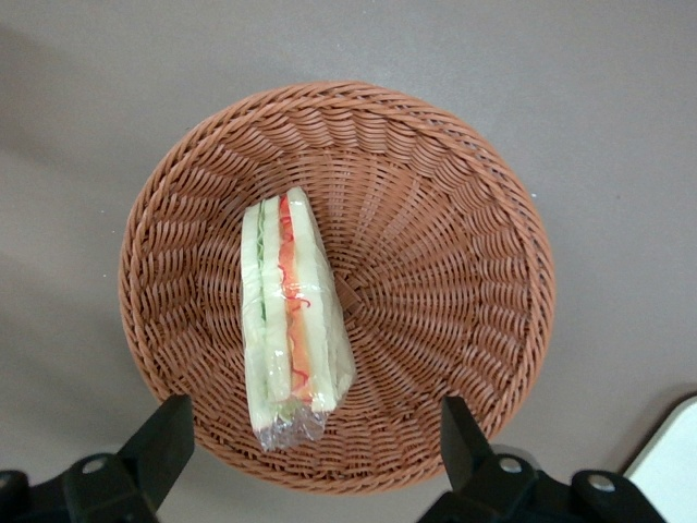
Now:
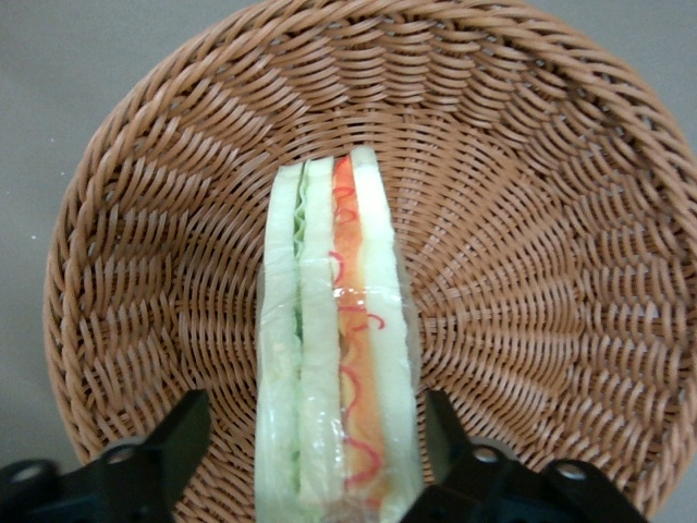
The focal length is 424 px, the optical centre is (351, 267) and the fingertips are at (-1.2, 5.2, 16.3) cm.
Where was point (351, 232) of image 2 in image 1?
[288, 250]
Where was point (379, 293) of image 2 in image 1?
[307, 286]
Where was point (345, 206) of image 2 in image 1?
[287, 231]
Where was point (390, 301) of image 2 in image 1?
[313, 290]
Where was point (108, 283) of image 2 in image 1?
[156, 300]
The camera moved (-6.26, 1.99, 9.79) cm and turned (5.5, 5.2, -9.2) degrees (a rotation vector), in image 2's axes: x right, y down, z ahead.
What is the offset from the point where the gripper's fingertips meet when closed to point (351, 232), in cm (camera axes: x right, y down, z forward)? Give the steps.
Match in image 1: (288, 250)
Lens distortion: small
With the camera's turn undone = (288, 250) rotated by (-5.5, -5.2, 9.2) degrees = (249, 277)
Shift in x = 249 - 351 = -102 px
Pixels from centre = 249 - 351 = -102 px
Depth = (focal length × move right - pixels from centre × move ahead) / shift = (424 × (-6.26) - (-102) × 9.79) / (-102) = (-2654.24 - (-998.58)) / (-102) = -1655.66 / (-102) = 16.2 cm
Right of the camera = (x - centre x) × depth / focal length = (351 - 351) × 16.2 / 424 = 0.0 cm
Down from the camera = (y - centre y) × depth / focal length = (232 - 267) × 16.2 / 424 = -1.3 cm
Offset = (right, down, depth) - fingertips = (0.0, -1.3, 16.2) - (-1.2, 5.2, 16.3) = (1.2, -6.5, -0.1) cm
Would the fingertips close on that exact spot? no
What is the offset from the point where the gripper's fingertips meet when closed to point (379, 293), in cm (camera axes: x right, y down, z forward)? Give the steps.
Match in image 1: (307, 286)
Lens distortion: small
With the camera's turn undone = (307, 286) rotated by (-5.5, -5.2, 9.2) degrees = (261, 317)
Shift in x = 261 - 379 = -118 px
Pixels from centre = 261 - 351 = -90 px
Depth = (focal length × move right - pixels from centre × move ahead) / shift = (424 × (-6.26) - (-90) × 9.79) / (-118) = (-2654.24 - (-881.1)) / (-118) = -1773.14 / (-118) = 15.0 cm
Right of the camera = (x - centre x) × depth / focal length = (379 - 351) × 15.0 / 424 = 1.0 cm
Down from the camera = (y - centre y) × depth / focal length = (293 - 267) × 15.0 / 424 = 0.9 cm
Offset = (right, down, depth) - fingertips = (1.0, 0.9, 15.0) - (-1.2, 5.2, 16.3) = (2.2, -4.3, -1.3) cm
Would the fingertips close on that exact spot? no
